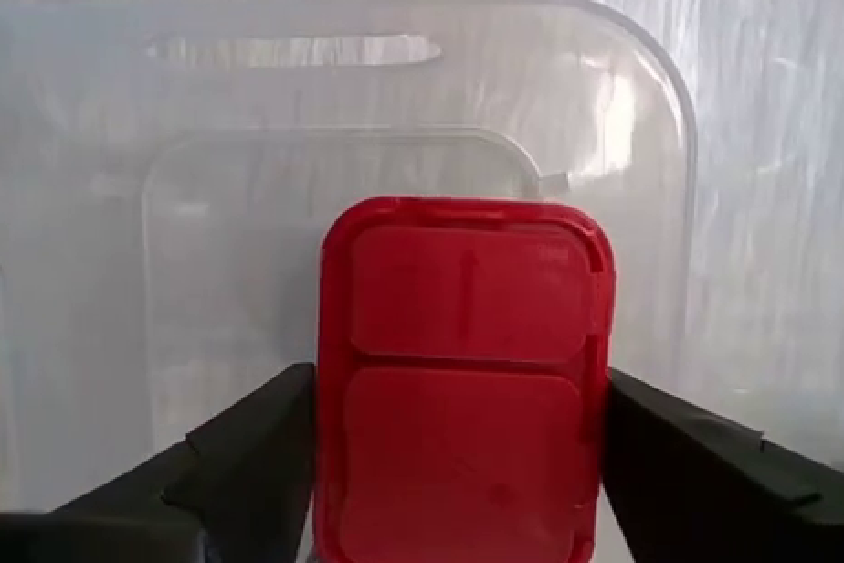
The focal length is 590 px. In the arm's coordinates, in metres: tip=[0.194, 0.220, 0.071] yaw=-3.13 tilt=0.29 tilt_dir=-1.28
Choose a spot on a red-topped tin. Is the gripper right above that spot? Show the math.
Red-topped tin: pixel (461, 412)
Spot straight below the gripper: (452, 388)
Offset right in the picture ≈ 0.001 m
Offset up in the picture ≈ 0.000 m
Picture right, in the arm's axes = (cos(yaw), sin(yaw)) = (cos(-3.13), sin(-3.13)) = (-1.000, -0.012)
Picture up, in the arm's axes = (-sin(yaw), cos(yaw)) = (0.012, -1.000)
Move = offset right × picture right + offset up × picture up = 0.001 × (-1.000, -0.012) + 0.000 × (0.012, -1.000) = (-0.001, 0.000) m
New position = tip + move = (0.194, 0.220) + (-0.001, 0.000) = (0.193, 0.220) m
Distance to move = √((-0.001)² + 0.000²) = 0.001 m
Lined up (within 0.02 m)? 0.001 < 0.02, so yes
